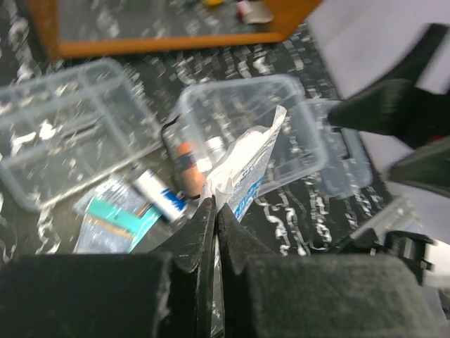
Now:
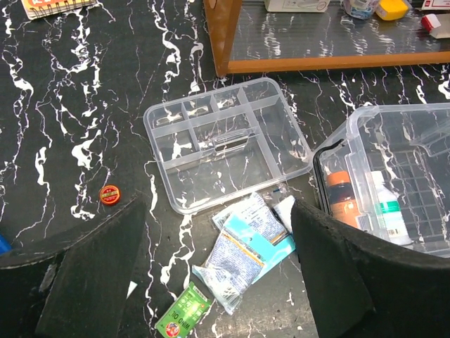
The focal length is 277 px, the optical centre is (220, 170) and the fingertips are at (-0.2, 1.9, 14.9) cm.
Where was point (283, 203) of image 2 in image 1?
[141, 178]
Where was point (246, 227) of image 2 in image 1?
[110, 207]
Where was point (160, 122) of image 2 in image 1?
out of view
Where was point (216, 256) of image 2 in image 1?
[84, 242]
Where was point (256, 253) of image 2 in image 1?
[124, 228]
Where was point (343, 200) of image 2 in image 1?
[191, 166]
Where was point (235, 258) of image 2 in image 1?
[103, 238]
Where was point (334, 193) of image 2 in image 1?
[184, 162]
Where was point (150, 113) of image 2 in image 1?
out of view
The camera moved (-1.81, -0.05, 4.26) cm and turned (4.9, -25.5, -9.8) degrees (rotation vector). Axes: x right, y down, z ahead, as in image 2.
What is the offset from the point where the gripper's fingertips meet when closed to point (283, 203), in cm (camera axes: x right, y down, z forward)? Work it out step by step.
In image 1: (141, 178)
Lens distortion: small
Corrected for the turn = (141, 178) rotated by (-4.9, 25.5, 9.8) degrees = (264, 199)
Disparity in x = 264 - 283 = -19 px
Pixels from centre = 264 - 220 = 44 px
Depth = (focal length * move right - pixels from centre * move ahead) / disparity = (277 * (-1.81) - 44 * 4.26) / (-19) = (-501.37 - 187.44) / (-19) = -688.81 / (-19) = 36.3 cm
Right of the camera = (x - centre x) * depth / focal length = (283 - 220) * 36.3 / 277 = 8.3 cm
Down from the camera = (y - centre y) * depth / focal length = (203 - 170) * 36.3 / 277 = 4.3 cm
Offset = (right, down, depth) - fingertips = (8.3, 4.3, 36.3) - (-0.2, 1.9, 14.9) = (8.5, 2.4, 21.4) cm
Between the fingers? no
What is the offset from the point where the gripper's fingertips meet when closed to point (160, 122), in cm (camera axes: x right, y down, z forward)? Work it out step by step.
In image 1: out of view, so can't triangulate
Estimated depth: about 38.9 cm
Right of the camera: about -8.4 cm
Down from the camera: about -6.9 cm
Offset = (right, down, depth) - fingertips = (-8.4, -6.9, 38.9) - (-0.2, 1.9, 14.9) = (-8.2, -8.8, 24.0) cm
Between the fingers? no
